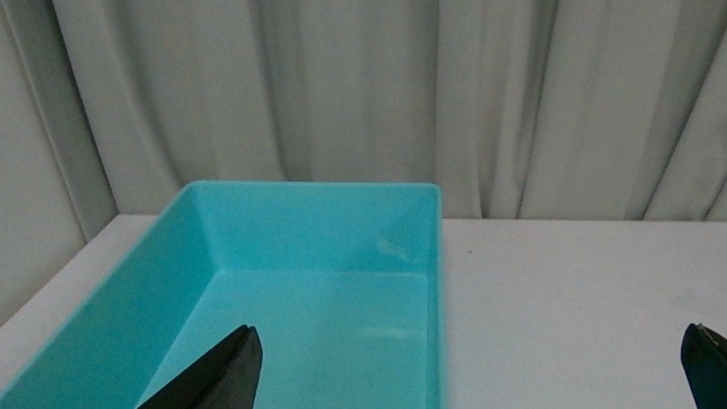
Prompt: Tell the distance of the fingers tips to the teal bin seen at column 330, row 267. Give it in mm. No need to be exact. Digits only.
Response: 408

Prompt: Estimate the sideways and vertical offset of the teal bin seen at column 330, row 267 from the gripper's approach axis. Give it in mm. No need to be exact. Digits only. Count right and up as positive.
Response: -90, -220

